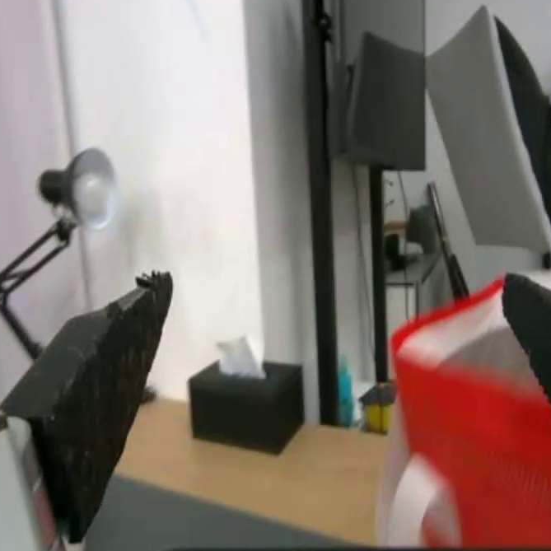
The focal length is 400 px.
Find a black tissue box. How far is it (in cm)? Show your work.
Position in the image: (251, 413)
Edge pixels: (190, 408), (302, 408)
Size in the image = 302 − 190 = 112 px
Actual size ≈ 22.4 cm
Depth = focal length × actual size ÷ size in the image = 400 × 22.4 ÷ 112 = 80.0 cm
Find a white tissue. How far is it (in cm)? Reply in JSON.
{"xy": [243, 353], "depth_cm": 79.4}
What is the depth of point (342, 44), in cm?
80.2
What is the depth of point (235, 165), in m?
0.845
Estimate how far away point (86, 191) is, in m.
0.788
